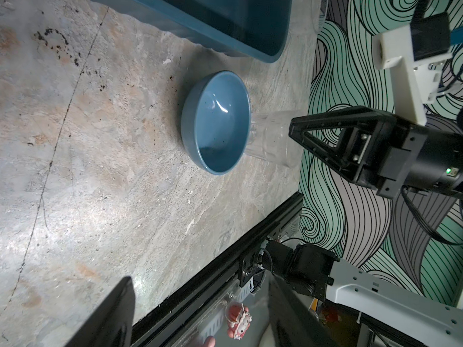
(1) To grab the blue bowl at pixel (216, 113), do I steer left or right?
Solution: Right
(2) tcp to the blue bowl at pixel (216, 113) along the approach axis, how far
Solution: Approximately 0.239 m
